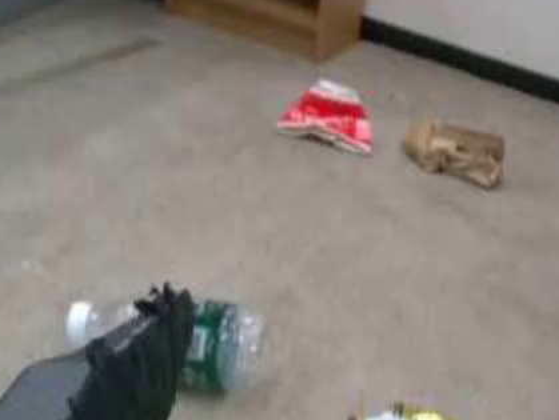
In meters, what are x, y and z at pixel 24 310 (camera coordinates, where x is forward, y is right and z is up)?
(0.685, -0.242, -0.076)

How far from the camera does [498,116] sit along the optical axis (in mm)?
1463

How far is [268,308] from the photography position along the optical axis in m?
0.738

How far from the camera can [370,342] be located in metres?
0.708

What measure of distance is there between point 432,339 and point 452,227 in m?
0.270

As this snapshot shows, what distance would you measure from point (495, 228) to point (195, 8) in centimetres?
94.0

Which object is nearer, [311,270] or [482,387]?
[482,387]

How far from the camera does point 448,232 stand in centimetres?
95.3

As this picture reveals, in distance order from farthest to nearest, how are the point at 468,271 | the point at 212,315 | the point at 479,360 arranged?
the point at 468,271, the point at 479,360, the point at 212,315

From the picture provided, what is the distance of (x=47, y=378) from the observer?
9.5 centimetres

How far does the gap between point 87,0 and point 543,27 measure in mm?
1104

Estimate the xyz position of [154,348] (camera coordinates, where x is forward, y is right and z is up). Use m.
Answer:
(0.110, -0.020, -0.017)

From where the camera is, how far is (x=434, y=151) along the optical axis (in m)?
1.125

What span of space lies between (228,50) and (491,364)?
976 mm

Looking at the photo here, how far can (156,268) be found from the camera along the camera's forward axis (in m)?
0.777

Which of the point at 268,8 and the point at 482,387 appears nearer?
the point at 482,387

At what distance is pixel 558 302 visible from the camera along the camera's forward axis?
32.62 inches

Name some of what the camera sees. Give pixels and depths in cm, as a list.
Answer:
- bottle (212, 339): 58.3 cm
